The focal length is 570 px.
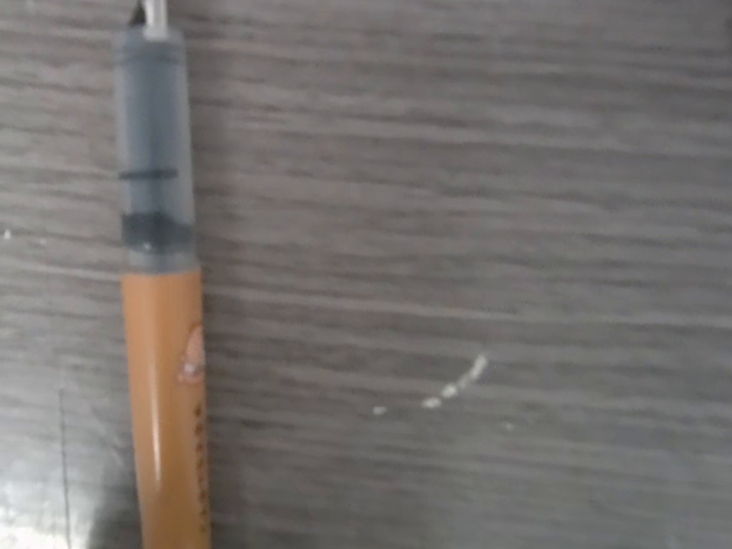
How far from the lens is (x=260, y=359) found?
90 millimetres

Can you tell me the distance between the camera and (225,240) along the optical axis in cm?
8.6

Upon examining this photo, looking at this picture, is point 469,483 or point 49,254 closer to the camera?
point 49,254

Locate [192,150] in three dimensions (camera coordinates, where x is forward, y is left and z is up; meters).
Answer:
(0.078, 0.025, 0.017)

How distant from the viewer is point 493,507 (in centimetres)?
10.2

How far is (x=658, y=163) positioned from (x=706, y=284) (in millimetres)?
19

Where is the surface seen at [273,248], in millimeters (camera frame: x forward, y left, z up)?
(88, 15, 4)

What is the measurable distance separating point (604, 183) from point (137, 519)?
0.089 metres

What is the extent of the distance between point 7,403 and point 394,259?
2.62 inches

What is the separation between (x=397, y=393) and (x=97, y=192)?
57mm

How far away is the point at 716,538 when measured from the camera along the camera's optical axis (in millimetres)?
111

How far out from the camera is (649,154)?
98 millimetres

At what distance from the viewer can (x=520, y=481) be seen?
0.335 feet

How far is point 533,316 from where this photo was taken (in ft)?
0.323

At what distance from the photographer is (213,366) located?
0.289 feet

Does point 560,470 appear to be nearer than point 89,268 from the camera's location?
No

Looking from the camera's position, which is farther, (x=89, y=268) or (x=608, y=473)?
(x=608, y=473)

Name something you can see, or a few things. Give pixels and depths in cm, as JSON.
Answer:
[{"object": "uncapped tan pen", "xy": [165, 409], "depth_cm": 7.5}, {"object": "tabletop", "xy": [657, 198], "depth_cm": 10.0}]
